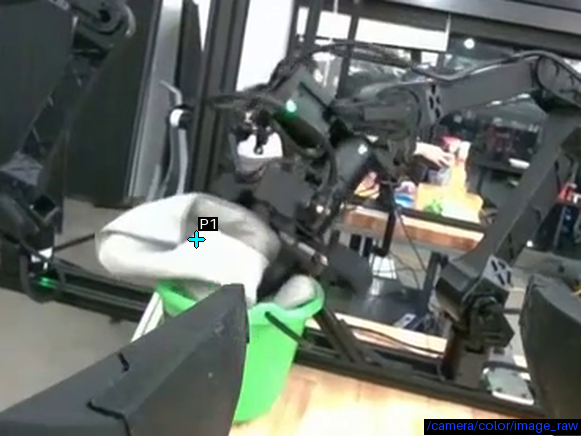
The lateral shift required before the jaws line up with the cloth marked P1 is 0.146m to the left.
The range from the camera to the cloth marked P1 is 0.463m.
